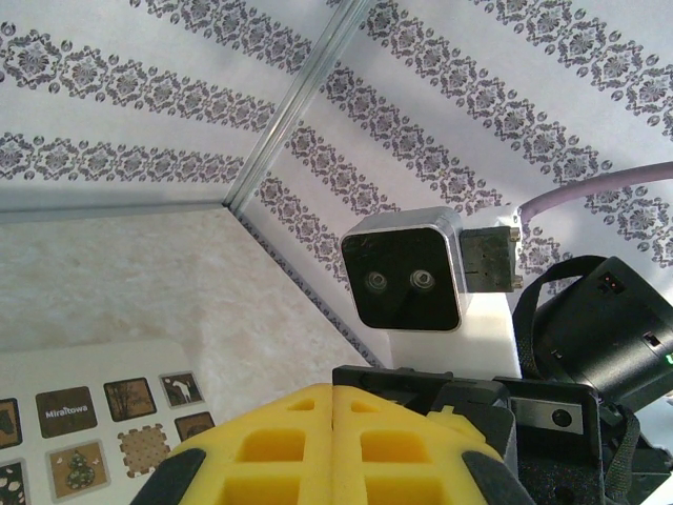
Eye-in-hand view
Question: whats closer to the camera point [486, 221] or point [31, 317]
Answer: Between point [486, 221] and point [31, 317], the lens is nearest to point [486, 221].

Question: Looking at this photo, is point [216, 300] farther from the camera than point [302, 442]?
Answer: Yes

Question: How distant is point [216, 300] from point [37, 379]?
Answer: The distance separating point [37, 379] and point [216, 300] is roughly 33.3 centimetres.

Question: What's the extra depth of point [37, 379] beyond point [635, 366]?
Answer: Compared with point [635, 366], point [37, 379] is farther from the lens by 15.2 centimetres.

